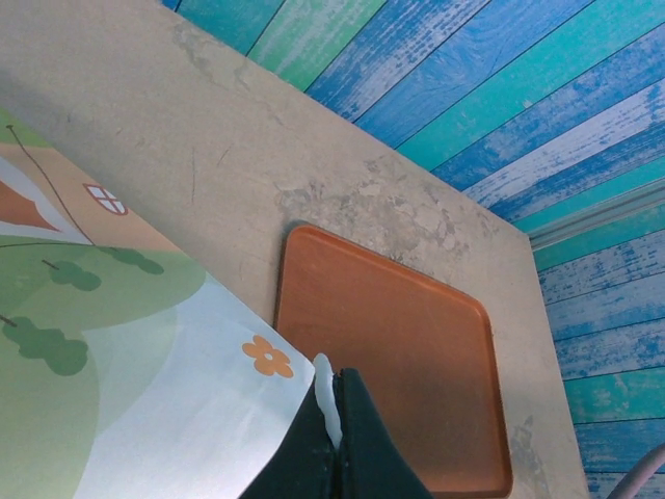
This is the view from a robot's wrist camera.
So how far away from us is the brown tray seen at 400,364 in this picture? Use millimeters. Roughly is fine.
482
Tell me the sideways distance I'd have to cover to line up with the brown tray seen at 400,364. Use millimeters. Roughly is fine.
76 right
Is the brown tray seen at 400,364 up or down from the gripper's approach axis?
down
